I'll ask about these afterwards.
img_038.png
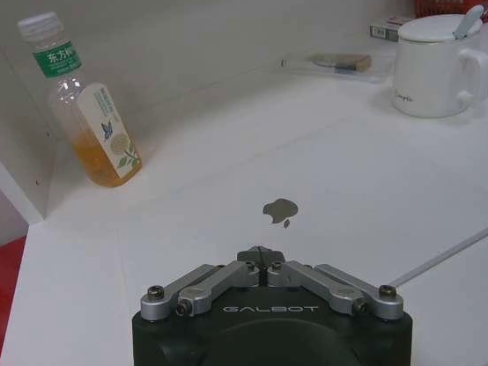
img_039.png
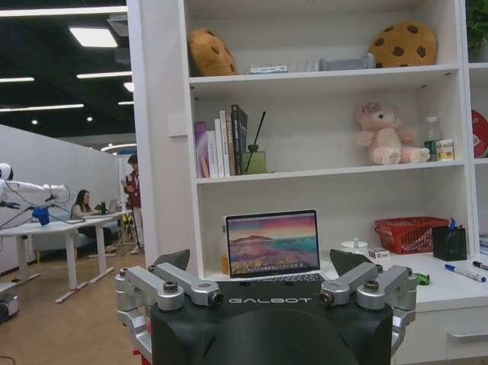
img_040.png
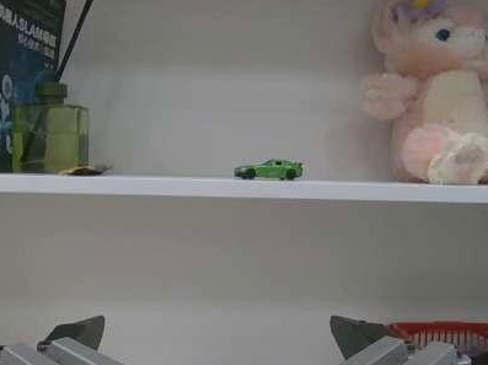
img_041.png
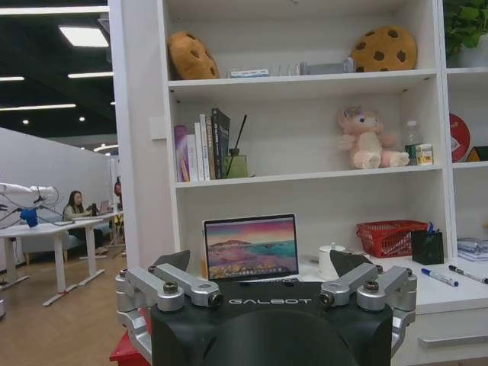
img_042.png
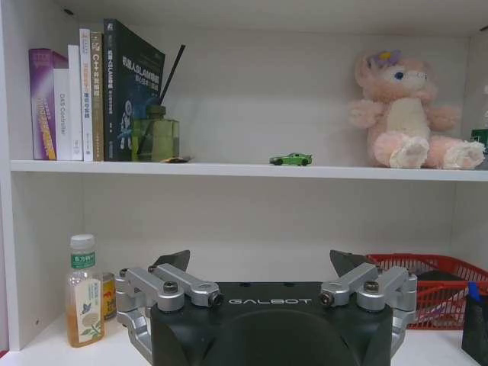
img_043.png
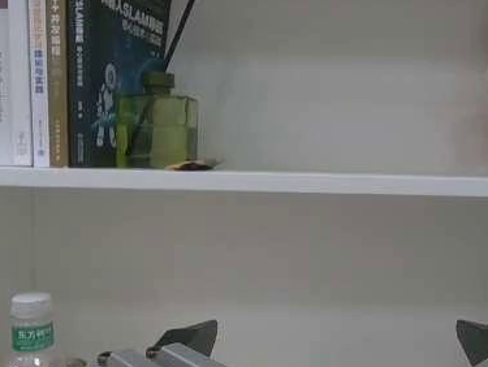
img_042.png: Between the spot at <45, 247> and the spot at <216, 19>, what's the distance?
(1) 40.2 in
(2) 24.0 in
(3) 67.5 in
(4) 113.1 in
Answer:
(2)
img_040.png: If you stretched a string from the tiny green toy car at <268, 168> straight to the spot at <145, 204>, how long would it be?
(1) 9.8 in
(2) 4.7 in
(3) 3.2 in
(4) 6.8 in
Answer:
(1)
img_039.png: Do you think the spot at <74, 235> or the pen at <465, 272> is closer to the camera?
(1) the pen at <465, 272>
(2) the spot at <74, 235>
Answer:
(1)
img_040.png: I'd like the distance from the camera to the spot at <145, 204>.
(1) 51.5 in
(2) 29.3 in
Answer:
(2)
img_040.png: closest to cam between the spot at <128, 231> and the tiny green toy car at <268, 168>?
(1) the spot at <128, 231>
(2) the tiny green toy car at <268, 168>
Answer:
(2)
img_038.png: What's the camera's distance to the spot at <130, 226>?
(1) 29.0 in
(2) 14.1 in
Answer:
(2)
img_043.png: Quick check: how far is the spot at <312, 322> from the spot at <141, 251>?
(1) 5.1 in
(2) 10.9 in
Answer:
(2)
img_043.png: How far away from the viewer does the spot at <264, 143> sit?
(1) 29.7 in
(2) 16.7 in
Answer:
(1)
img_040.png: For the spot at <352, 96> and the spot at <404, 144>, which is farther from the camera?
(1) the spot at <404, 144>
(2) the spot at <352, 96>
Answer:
(2)
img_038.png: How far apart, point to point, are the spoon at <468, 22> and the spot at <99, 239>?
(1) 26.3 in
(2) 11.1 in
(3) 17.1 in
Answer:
(3)
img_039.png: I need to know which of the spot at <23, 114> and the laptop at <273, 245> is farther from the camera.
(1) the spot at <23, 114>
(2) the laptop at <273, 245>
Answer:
(1)
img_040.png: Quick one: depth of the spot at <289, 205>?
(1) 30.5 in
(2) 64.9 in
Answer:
(1)
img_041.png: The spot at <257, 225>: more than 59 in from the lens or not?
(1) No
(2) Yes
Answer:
(1)
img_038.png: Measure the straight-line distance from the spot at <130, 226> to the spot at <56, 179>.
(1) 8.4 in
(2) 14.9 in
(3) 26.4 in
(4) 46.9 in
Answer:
(1)
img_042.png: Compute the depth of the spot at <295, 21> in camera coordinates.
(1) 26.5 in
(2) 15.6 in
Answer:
(1)
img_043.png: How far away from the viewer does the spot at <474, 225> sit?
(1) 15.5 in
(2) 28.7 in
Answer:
(2)
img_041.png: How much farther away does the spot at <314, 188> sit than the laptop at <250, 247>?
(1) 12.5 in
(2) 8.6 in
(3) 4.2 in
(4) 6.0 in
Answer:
(1)
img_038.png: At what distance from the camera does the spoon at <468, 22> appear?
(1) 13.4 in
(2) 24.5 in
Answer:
(1)
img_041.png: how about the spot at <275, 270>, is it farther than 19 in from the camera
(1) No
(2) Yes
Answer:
(2)
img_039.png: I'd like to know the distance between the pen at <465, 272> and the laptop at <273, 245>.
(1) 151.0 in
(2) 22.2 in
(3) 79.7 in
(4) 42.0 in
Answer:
(2)
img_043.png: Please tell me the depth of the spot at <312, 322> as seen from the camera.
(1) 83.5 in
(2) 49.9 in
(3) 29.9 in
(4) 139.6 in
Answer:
(3)
